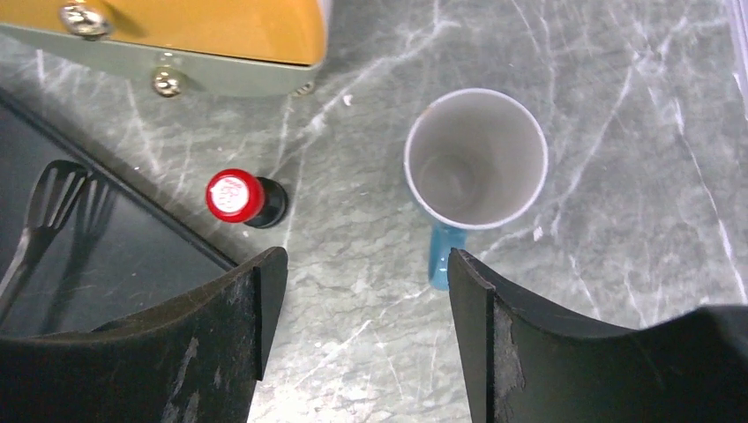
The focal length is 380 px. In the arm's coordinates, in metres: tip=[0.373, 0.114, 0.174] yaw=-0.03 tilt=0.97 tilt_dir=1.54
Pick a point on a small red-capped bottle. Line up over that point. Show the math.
Small red-capped bottle: at (238, 196)
Where the gripper would land: (375, 252)
Error right in the picture ≈ -0.085 m
Error up in the picture ≈ 0.036 m
Picture right, in the arm's axes = (cos(yaw), sin(yaw)) = (cos(-0.03), sin(-0.03)) = (1.000, -0.030)
Picture up, in the arm's axes = (-sin(yaw), cos(yaw)) = (0.030, 1.000)
Move = error right × picture right + error up × picture up = -0.085 × (1.000, -0.030) + 0.036 × (0.030, 1.000) = (-0.084, 0.039) m
New position = tip + move = (0.373, 0.114) + (-0.084, 0.039) = (0.289, 0.153) m
Length of the move = √((-0.084)² + 0.039²) = 0.093 m
Lined up already (within 0.02 m)? 0.093 ≥ 0.02, so no
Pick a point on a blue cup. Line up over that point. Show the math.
Blue cup: at (477, 158)
Where the gripper would land: (375, 252)
Error right in the picture ≈ 0.082 m
Error up in the picture ≈ 0.073 m
Picture right, in the arm's axes = (cos(yaw), sin(yaw)) = (cos(-0.03), sin(-0.03)) = (1.000, -0.030)
Picture up, in the arm's axes = (-sin(yaw), cos(yaw)) = (0.030, 1.000)
Move = error right × picture right + error up × picture up = 0.082 × (1.000, -0.030) + 0.073 × (0.030, 1.000) = (0.084, 0.071) m
New position = tip + move = (0.373, 0.114) + (0.084, 0.071) = (0.457, 0.185) m
Length of the move = √(0.084² + 0.071²) = 0.110 m
Lined up already (within 0.02 m)? 0.110 ≥ 0.02, so no
